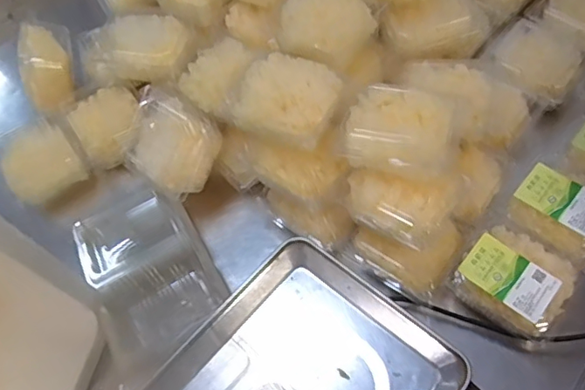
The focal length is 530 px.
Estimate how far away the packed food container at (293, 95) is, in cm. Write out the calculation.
Endpoints: (241, 81), (334, 114)
Physical size ≈ 11.4 cm
Apparent size = √((334 - 241)² + (114 - 81)²) = 99 px
Depth = focal length × physical size / apparent size = 530 × 11.4 / 99 = 61.0 cm
